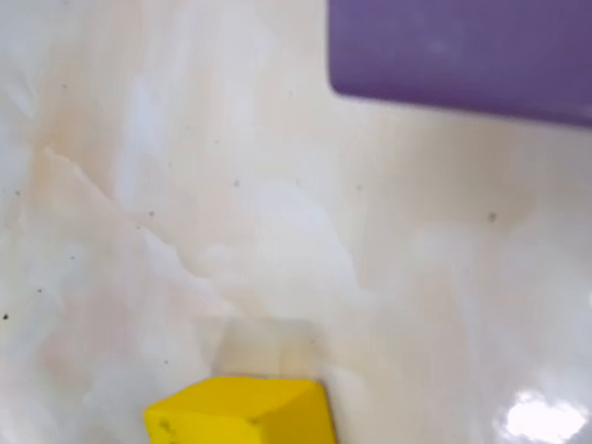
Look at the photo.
Can you tell if the spot at pixel column 463, row 312 is closer to the camera than the spot at pixel column 117, row 143? Yes or no? -> Yes.
Could you estimate how far the spot at pixel column 408, row 263 is from the camera? Use mm. -> 77 mm.
Which is farther away in this picture, the spot at pixel column 105, row 410 or the spot at pixel column 497, row 225? -> The spot at pixel column 105, row 410.
Roughly how far is the spot at pixel column 117, row 143 from the spot at pixel column 463, row 312 in the actual scene? Use mm. -> 76 mm.
